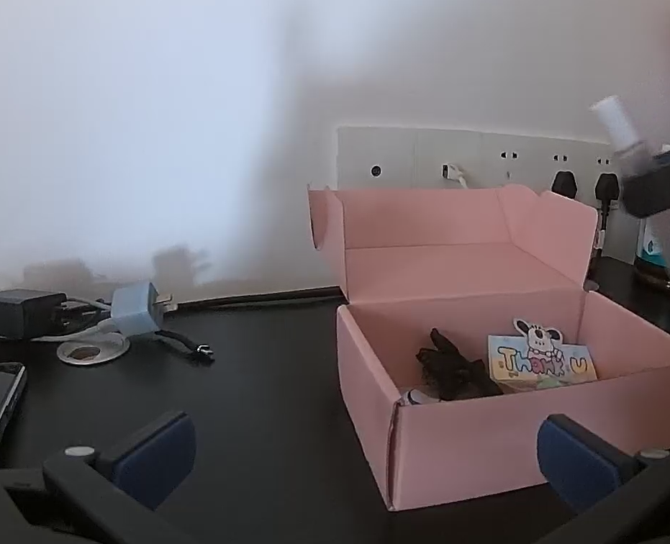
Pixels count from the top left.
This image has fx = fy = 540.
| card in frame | True |
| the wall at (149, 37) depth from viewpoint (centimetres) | 43.7 |
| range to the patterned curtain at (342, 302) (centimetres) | Not in frame |
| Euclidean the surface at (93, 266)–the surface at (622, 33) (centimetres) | 71.9 |
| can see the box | True |
